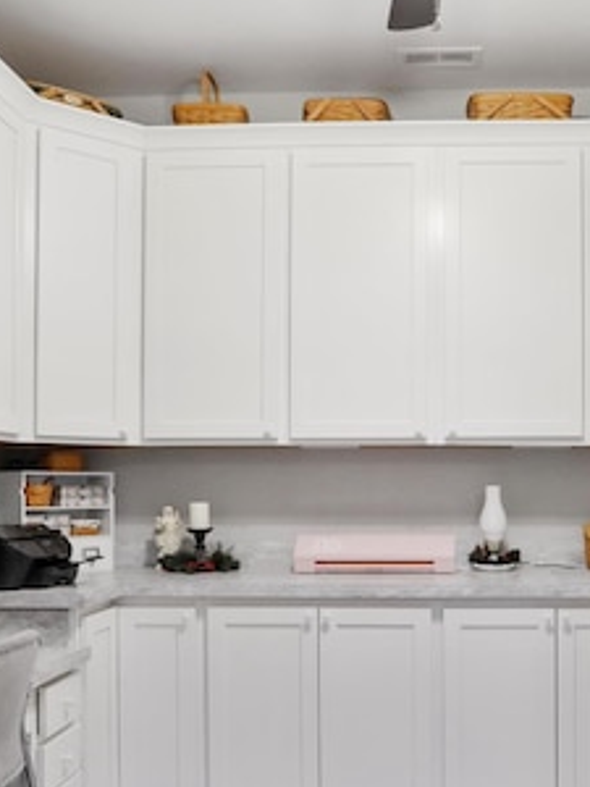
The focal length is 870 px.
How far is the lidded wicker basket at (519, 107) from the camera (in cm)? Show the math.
Endpoints: (465, 106), (573, 105)
True span: about 39.0 cm
Apparent span = sqrt((573 - 465)^2 + (106 - 105)^2) = 108 px
Distance from the camera = focal length * true span / apparent span = 870 * 39.0 / 108 = 314.2 cm
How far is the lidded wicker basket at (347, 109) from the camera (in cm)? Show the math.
Endpoints: (301, 110), (390, 108)
True span: about 32.3 cm
Apparent span = sqrt((390 - 301)^2 + (110 - 108)^2) = 89 px
Distance from the camera = focal length * true span / apparent span = 870 * 32.3 / 89 = 315.7 cm
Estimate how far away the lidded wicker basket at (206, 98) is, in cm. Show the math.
Endpoints: (170, 111), (249, 111)
True span: about 29.0 cm
Apparent span = 249 - 170 = 79 px
Distance from the camera = focal length * true span / apparent span = 870 * 29.0 / 79 = 319.4 cm
